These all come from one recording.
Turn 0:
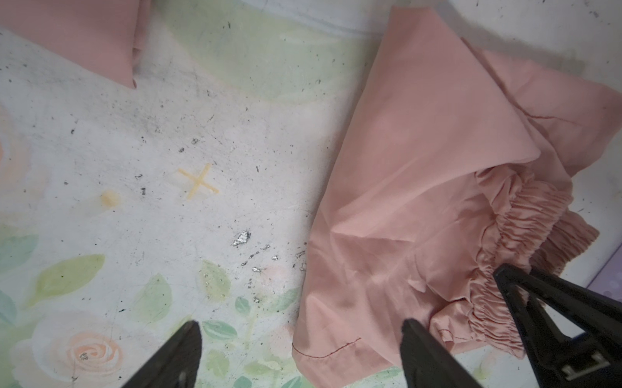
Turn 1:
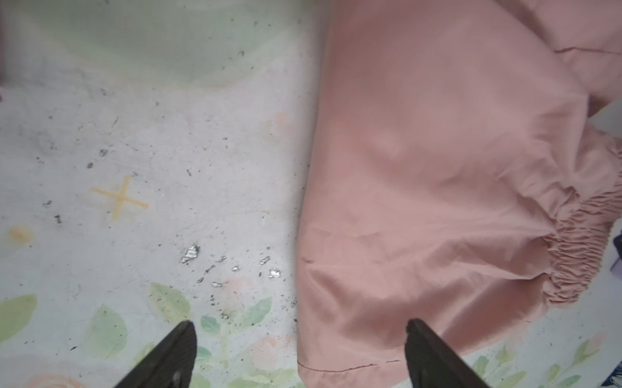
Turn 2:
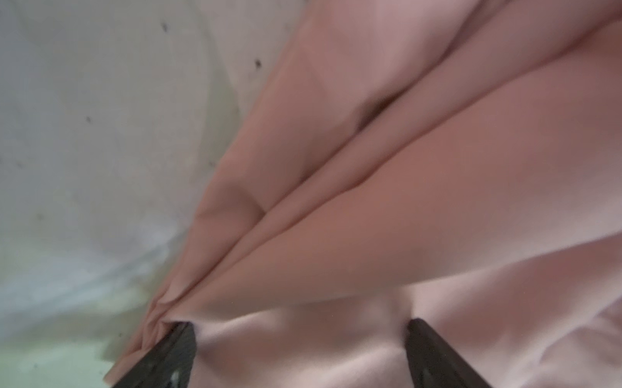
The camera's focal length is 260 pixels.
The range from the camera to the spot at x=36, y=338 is 82 millimetres.
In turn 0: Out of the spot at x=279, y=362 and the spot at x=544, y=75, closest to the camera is the spot at x=544, y=75.
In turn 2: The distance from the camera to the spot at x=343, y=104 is 80 millimetres.
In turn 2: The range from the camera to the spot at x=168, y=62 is 69 millimetres.
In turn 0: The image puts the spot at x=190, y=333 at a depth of 87 millimetres.
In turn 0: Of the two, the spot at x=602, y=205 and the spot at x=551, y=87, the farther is the spot at x=602, y=205.
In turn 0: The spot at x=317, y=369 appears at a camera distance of 238 millimetres.
